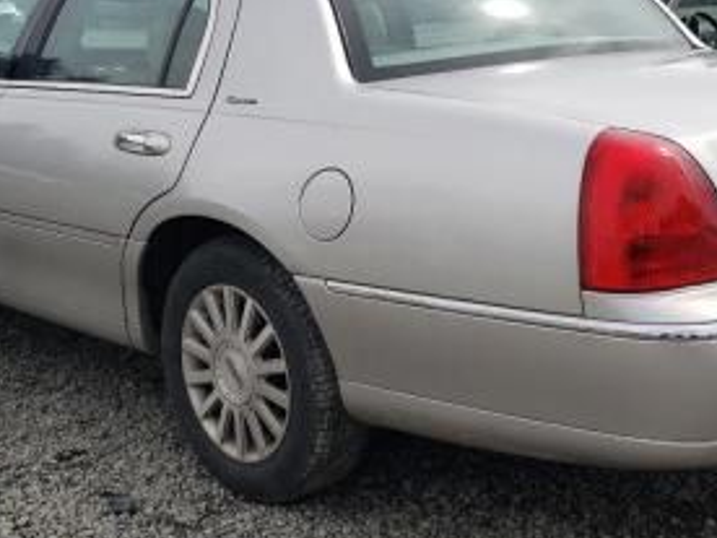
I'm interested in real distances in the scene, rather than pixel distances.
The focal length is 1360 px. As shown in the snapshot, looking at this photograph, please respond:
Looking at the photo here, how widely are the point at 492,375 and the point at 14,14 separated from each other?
2.51 m

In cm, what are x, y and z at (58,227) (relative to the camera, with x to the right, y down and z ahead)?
(-93, -13, 419)

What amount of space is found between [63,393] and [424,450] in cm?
137

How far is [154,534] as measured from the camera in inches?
141

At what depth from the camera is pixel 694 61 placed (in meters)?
3.81

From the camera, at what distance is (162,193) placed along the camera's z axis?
12.3ft

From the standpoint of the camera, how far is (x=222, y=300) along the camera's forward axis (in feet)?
12.1

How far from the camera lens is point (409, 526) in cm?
358

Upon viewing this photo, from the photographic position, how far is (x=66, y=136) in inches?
164

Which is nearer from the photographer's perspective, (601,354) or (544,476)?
(601,354)

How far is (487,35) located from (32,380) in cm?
214

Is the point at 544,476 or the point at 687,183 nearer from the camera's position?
the point at 687,183

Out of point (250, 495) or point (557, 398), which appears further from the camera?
point (250, 495)

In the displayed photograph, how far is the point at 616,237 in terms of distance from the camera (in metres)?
2.87

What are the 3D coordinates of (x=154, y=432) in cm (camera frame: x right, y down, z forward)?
(-64, 52, 429)

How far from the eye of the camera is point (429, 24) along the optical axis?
371 cm

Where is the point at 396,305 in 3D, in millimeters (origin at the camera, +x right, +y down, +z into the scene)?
(88, 84, 3173)

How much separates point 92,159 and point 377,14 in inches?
38.9

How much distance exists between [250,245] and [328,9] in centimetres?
67

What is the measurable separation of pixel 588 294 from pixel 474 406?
1.34 ft

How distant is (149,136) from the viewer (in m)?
3.84
